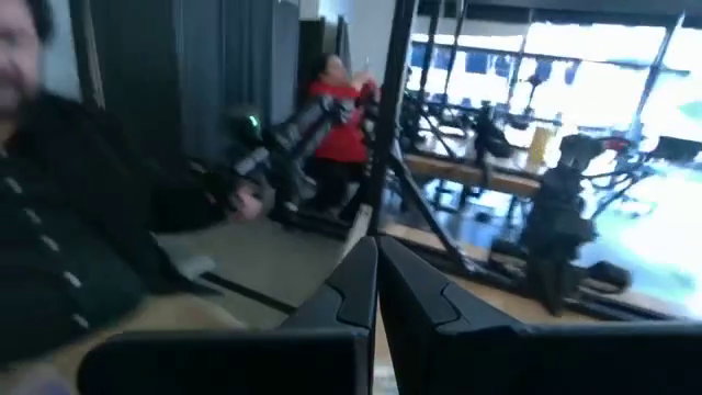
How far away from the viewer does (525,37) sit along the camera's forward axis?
3.957m

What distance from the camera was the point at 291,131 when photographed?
82.7 cm

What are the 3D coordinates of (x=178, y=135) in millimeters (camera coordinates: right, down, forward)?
(-1122, -382, 2325)

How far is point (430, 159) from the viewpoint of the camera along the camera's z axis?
1756 mm

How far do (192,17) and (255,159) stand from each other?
2.017 meters

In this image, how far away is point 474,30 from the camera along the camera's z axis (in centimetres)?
413.6

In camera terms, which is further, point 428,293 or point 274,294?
point 274,294

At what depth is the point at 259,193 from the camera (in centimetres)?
77.0

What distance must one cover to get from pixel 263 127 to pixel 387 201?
317 mm

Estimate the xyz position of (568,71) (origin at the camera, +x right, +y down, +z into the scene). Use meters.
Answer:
(2.415, -1.339, 3.875)

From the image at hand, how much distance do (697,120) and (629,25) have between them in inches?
45.55

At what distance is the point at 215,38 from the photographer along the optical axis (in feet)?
8.064

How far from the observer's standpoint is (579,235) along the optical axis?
49.7cm

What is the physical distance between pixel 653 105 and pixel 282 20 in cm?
380.9

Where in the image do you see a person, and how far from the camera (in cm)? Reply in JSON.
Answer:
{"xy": [341, 142], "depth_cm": 223.2}

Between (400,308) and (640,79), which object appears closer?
(400,308)

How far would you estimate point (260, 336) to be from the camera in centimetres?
3.5

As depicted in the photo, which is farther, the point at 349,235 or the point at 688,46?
the point at 688,46
